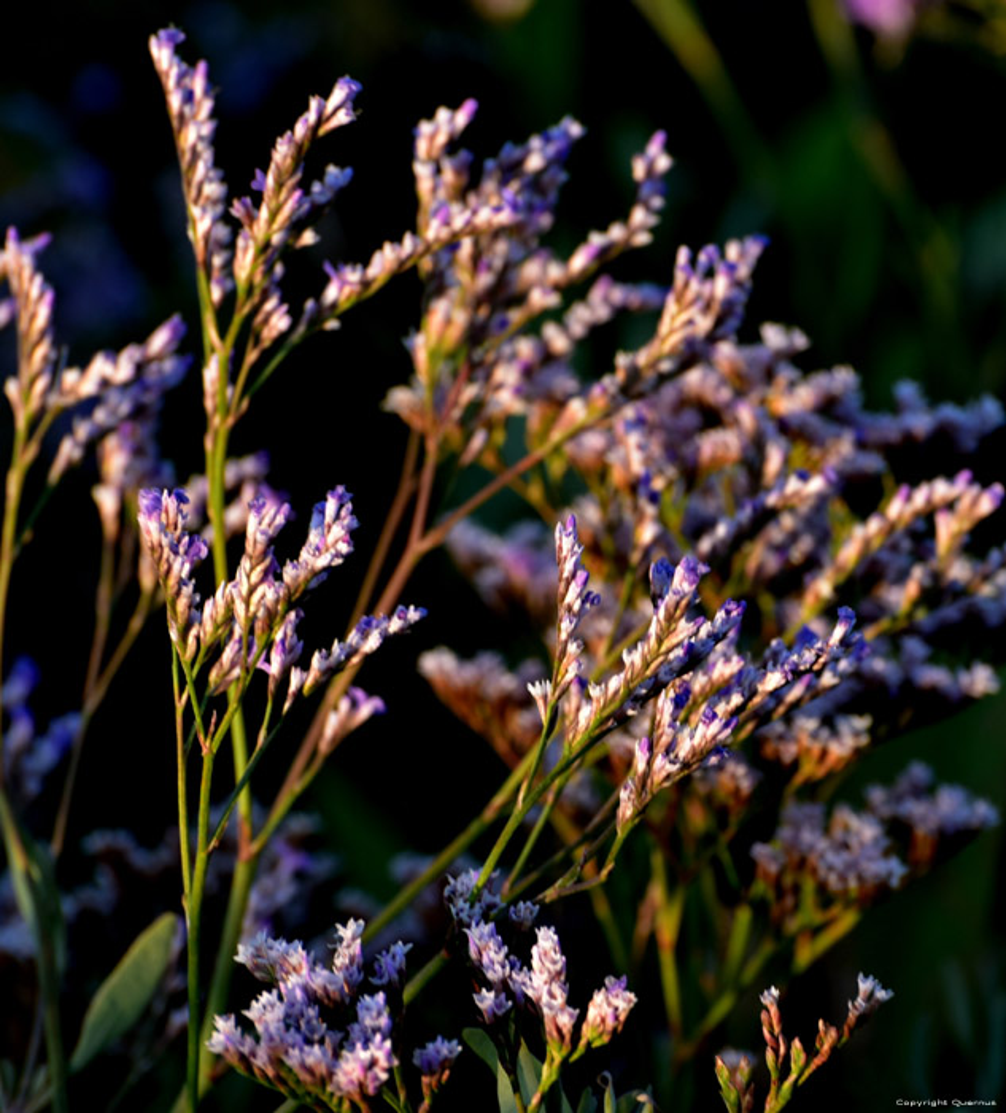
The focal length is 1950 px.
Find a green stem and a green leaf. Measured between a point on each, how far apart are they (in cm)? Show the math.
Green stem: pixel (196, 926), depth: about 26.4 cm
Green leaf: pixel (126, 991), depth: about 33.9 cm
Gap across the image: about 3.5 cm
Depth gap = 33.9 - 26.4 = 7.5 cm
Straight-line distance = sqrt(gap across the image^2 + depth gap^2) = sqrt(3.5^2 + 7.5^2) = 8.3 cm
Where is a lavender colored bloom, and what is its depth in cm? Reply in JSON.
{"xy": [197, 159], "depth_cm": 30.1}
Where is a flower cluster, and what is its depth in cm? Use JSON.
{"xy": [261, 598], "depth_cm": 26.3}
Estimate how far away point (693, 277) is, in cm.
32.4
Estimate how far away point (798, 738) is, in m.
0.345
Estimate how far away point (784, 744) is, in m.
0.348
